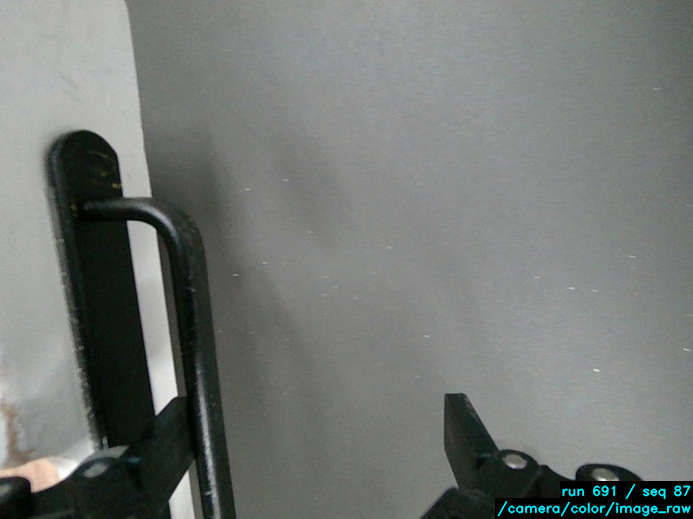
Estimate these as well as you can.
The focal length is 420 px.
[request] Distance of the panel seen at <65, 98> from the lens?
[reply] The camera is 14.2 centimetres from the panel seen at <65, 98>.
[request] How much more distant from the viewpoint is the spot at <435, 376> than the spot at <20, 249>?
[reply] By about 16.6 centimetres.
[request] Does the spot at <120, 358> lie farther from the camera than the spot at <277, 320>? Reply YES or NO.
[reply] NO
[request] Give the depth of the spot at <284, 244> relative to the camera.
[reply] 28.7 centimetres, roughly.
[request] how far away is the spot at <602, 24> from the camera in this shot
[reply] It's about 24.2 centimetres away.
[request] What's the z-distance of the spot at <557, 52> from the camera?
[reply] 24.8 centimetres.
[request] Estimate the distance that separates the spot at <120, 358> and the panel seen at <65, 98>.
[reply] About 9.4 centimetres.
